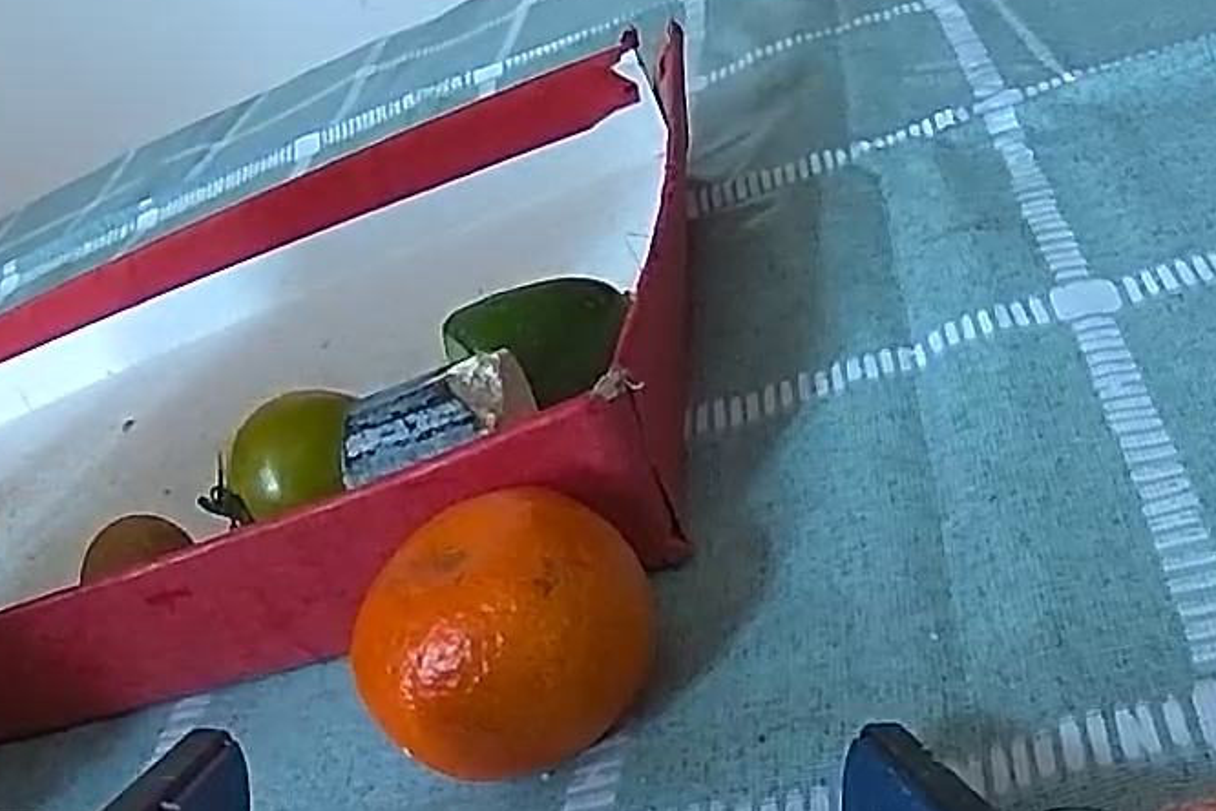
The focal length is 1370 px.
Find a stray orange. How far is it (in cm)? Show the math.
Pixel: (504, 634)
Endpoints: (398, 744), (612, 530)
Apparent size = √((612 − 398)² + (744 − 530)²) = 303 px
Real size ≈ 4.4 cm
Distance = focal length × real size / apparent size = 1370 × 4.4 / 303 = 19.9 cm
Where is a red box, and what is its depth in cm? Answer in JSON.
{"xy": [545, 172], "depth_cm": 38.6}
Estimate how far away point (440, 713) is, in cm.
18.8
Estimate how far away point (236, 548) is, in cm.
22.9
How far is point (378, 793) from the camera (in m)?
0.214
